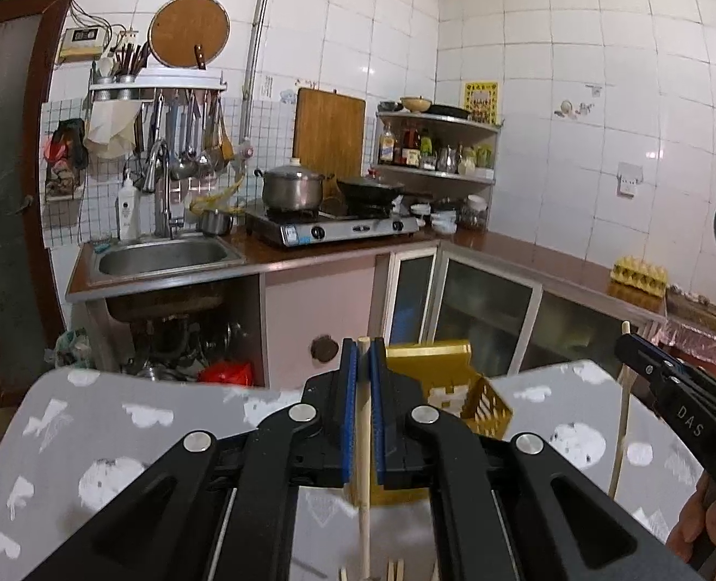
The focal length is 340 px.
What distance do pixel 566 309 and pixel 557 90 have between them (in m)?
1.245

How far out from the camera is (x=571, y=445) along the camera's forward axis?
0.389m

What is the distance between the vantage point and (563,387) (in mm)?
522

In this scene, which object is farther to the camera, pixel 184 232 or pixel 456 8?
pixel 456 8

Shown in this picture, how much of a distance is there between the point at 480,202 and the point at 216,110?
1517mm

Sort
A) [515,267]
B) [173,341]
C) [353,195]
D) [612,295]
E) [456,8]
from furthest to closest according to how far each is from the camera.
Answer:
1. [456,8]
2. [353,195]
3. [515,267]
4. [173,341]
5. [612,295]

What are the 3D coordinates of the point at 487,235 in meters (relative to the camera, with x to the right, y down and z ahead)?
(0.745, -0.308, 1.814)

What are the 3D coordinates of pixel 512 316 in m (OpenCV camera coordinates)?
(0.684, 0.124, 1.380)

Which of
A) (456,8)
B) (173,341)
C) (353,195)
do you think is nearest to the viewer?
(173,341)

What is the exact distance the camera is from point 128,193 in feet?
3.486

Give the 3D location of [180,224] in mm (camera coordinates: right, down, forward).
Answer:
(-744, -264, 1248)

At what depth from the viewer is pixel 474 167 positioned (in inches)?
70.96

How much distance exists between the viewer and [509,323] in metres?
1.399

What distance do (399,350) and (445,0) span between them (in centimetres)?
262.6

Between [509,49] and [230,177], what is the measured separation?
1804 mm

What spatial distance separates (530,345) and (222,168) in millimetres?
1566

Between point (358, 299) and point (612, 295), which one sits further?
point (358, 299)

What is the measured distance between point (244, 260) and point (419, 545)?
941 mm

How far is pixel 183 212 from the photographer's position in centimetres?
126.9

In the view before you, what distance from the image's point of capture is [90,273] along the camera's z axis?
0.782 m

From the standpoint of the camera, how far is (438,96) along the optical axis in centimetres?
201.4

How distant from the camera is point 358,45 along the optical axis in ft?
5.045

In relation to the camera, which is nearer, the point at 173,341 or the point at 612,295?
the point at 612,295
